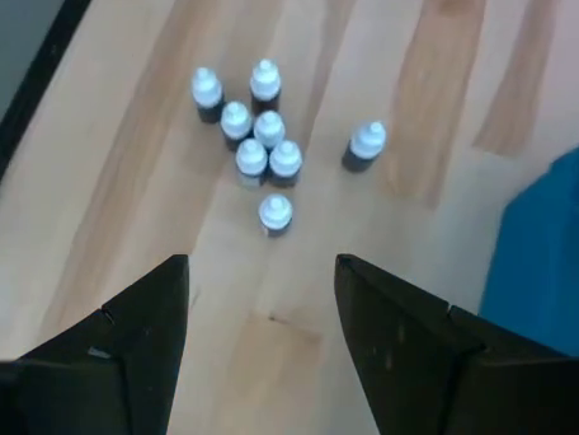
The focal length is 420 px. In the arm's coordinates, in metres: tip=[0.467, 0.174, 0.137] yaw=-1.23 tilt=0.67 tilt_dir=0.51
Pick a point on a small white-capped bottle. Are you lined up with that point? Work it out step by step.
Small white-capped bottle: at (367, 143)
Going straight down, the gripper lands at: (280, 310)
Error right in the image ~ 0.049 m
Error up in the image ~ 0.085 m
Image right, in the arm's axes = (cos(yaw), sin(yaw)) = (cos(-1.23), sin(-1.23)) = (0.334, -0.942)
Image up, in the arm's axes = (-sin(yaw), cos(yaw)) = (0.942, 0.334)
Move = error right * image right + error up * image up = 0.049 * (0.334, -0.942) + 0.085 * (0.942, 0.334) = (0.096, -0.018) m
New position = tip + move = (0.467, 0.174) + (0.096, -0.018) = (0.563, 0.156) m
Length of the move = sqrt(0.096**2 + (-0.018)**2) = 0.098 m
Lined up (within 0.02 m)? 0.098 >= 0.02, so no
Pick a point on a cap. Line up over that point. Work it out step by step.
Cap: at (266, 80)
Going straight down, the gripper lands at: (280, 310)
Error right in the image ~ -0.004 m
Error up in the image ~ 0.124 m
Image right, in the arm's axes = (cos(yaw), sin(yaw)) = (cos(-1.23), sin(-1.23)) = (0.334, -0.942)
Image up, in the arm's axes = (-sin(yaw), cos(yaw)) = (0.942, 0.334)
Move = error right * image right + error up * image up = -0.004 * (0.334, -0.942) + 0.124 * (0.942, 0.334) = (0.115, 0.045) m
New position = tip + move = (0.467, 0.174) + (0.115, 0.045) = (0.582, 0.219) m
Length of the move = sqrt(0.115**2 + 0.045**2) = 0.123 m
Already lined up (within 0.02 m)? 0.123 >= 0.02, so no
